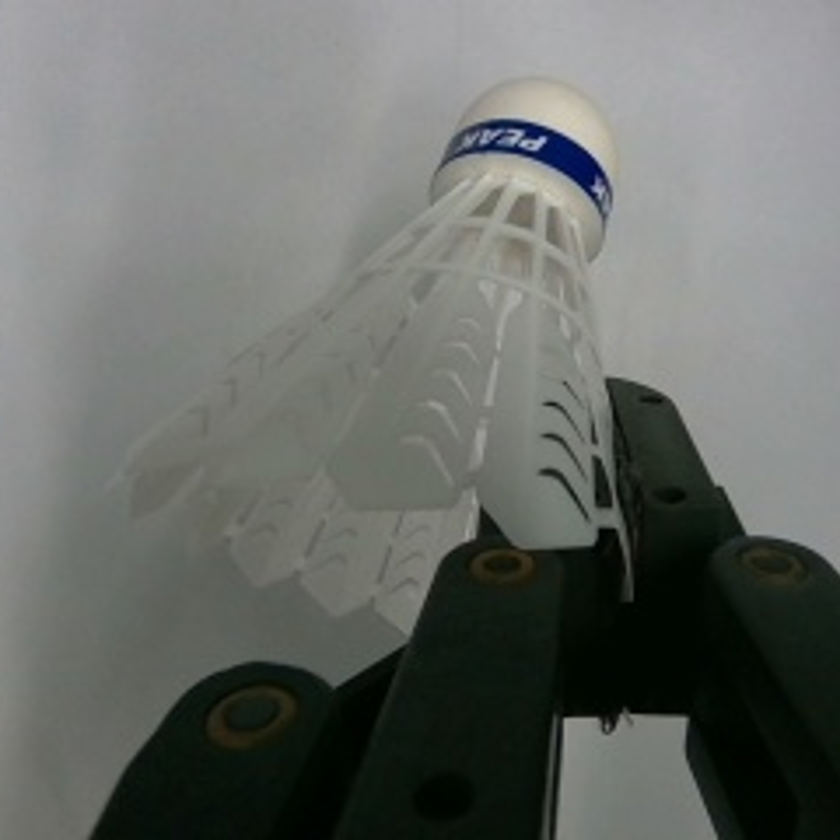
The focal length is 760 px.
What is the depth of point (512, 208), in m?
0.083
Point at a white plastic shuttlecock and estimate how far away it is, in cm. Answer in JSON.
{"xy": [411, 411], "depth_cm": 8.5}
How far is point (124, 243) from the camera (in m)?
0.164
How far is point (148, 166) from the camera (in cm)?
16.4
